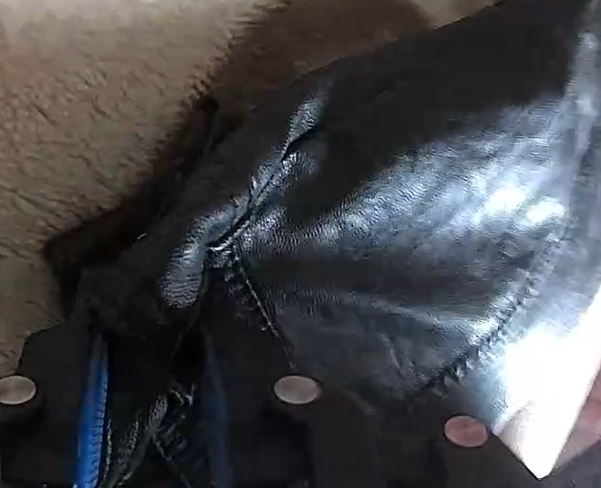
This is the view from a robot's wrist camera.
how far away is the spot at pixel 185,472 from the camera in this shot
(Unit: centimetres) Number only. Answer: 11.1
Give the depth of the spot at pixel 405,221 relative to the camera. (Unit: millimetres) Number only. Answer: 144
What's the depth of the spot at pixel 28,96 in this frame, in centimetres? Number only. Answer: 11.0
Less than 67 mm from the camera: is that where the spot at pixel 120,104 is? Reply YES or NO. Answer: NO
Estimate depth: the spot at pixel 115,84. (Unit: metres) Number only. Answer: 0.125
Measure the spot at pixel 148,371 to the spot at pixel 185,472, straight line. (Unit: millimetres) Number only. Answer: 25
